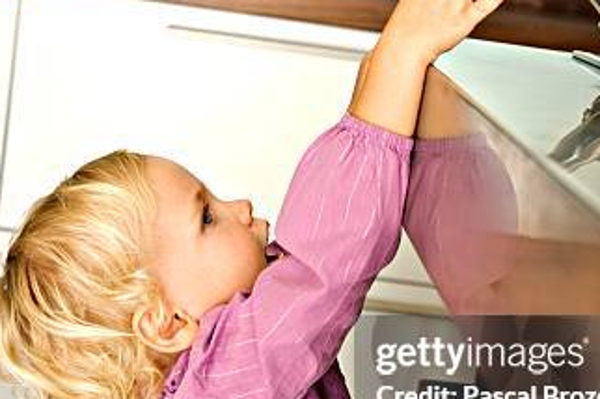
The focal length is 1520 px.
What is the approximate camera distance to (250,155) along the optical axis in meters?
2.32

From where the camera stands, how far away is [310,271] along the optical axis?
1.07 metres

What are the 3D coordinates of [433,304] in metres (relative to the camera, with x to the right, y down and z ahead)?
(0.21, 0.17, 2.40)

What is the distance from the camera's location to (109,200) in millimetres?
1213

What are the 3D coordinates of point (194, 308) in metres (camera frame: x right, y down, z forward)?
(-0.08, 0.09, 1.22)

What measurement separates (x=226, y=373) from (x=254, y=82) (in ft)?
3.97

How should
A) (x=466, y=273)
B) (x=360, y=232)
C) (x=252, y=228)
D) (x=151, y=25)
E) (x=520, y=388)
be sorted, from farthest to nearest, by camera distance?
(x=151, y=25)
(x=252, y=228)
(x=360, y=232)
(x=466, y=273)
(x=520, y=388)

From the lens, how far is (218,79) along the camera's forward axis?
2.28m

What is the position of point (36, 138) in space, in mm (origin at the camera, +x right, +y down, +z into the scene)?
(-400, -92, 2301)

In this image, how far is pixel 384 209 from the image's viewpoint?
104 cm

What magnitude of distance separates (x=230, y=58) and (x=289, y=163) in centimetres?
18

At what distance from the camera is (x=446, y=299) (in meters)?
0.81

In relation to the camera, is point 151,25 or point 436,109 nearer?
point 436,109

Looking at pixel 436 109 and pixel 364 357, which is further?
pixel 436 109

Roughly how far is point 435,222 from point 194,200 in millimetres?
407

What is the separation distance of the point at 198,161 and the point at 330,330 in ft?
4.10

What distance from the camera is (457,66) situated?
1003 millimetres

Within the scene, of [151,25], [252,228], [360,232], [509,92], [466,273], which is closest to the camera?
[466,273]

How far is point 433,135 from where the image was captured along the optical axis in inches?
37.5

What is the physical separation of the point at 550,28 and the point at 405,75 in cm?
133

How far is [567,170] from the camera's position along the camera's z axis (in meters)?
0.61

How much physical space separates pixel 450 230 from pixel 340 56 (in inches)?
58.7
